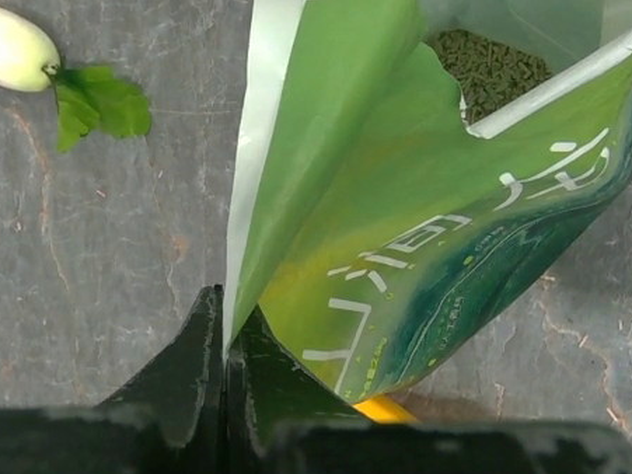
Input: what is distance between the point at (34, 334) and the point at (433, 230)
(Unit: mm) A rough figure will do. Just the number.
Output: 467
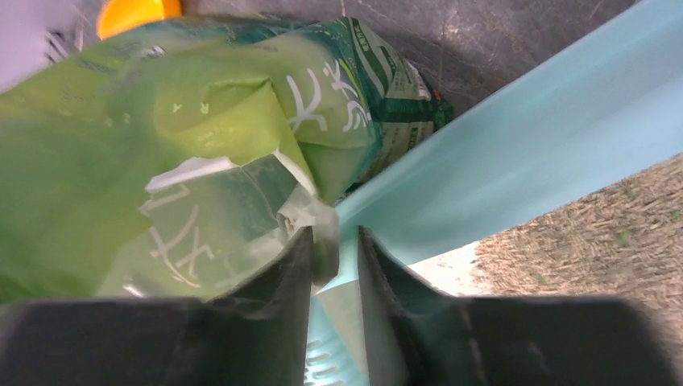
Input: what is distance between the point at (333, 189) and the point at (469, 55)
(Unit: mm) A rough figure will do. Just the number.
Output: 174
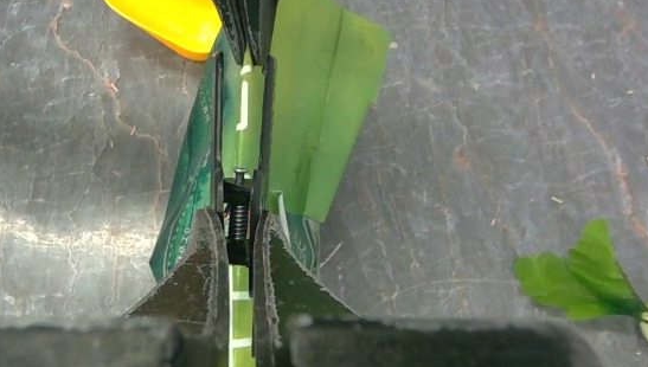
Input: what is distance between the point at (329, 72) and the point at (256, 142)
(Unit: mm) A rough figure will do. Just the number.
Output: 140
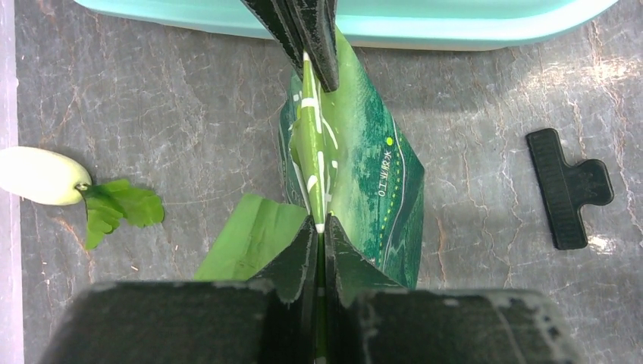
Input: what is distance between the point at (582, 143) and the point at (74, 81)
(Unit: mm) A rough figure will do. Just the number.
Output: 544
